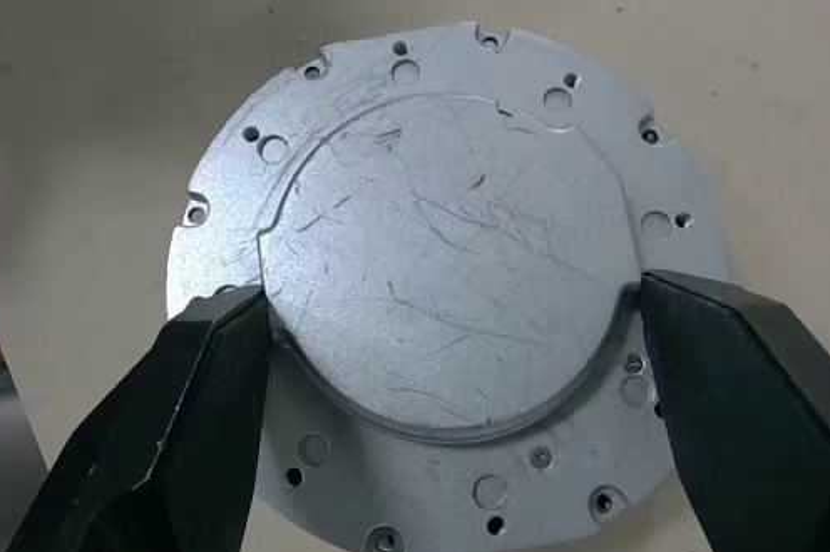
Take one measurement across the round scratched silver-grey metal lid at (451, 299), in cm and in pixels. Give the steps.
True size ≈ 8.3 cm
Endpoints: (405, 34), (495, 551)
Size in pixels = √((495 - 405)² + (551 - 34)²) = 525 px
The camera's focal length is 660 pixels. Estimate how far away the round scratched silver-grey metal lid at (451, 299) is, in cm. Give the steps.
Depth = focal length × true size / size in pixels = 660 × 8.3 / 525 = 10.4 cm
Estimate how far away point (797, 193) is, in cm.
14.8
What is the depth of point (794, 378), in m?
0.067
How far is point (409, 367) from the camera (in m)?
0.095
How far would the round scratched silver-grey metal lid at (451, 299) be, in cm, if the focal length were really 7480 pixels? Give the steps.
Depth = focal length × true size / size in pixels = 7480 × 8.3 / 525 = 118.3 cm
